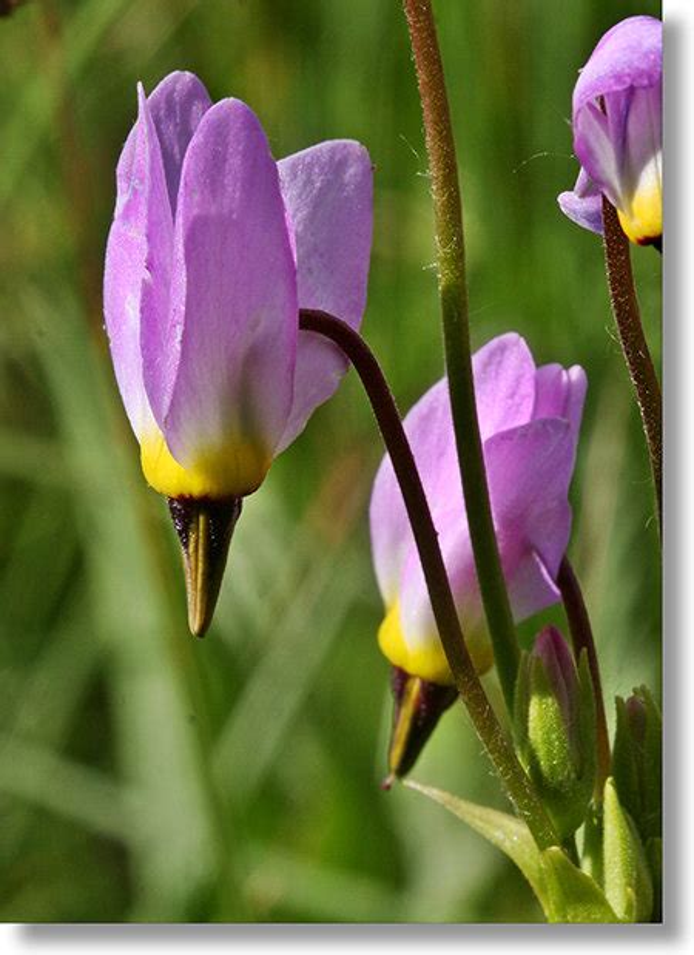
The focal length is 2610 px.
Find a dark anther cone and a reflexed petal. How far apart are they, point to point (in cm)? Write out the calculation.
Dark anther cone: at (204, 551), depth ≈ 11.9 cm
Reflexed petal: at (227, 300), depth ≈ 11.8 cm
Gap in the image plane ≈ 1.1 cm
Depth gap = 11.9 - 11.8 = 0.1 cm
Straight-line distance = √(gap in the image plane² + depth gap²) = √(1.1² + 0.1²) = 1.1 cm
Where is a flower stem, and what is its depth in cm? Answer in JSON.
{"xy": [434, 574], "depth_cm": 12.2}
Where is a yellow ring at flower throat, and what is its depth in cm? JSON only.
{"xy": [205, 469], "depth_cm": 11.9}
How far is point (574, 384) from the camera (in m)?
0.129
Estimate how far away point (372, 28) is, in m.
0.148
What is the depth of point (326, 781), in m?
0.155
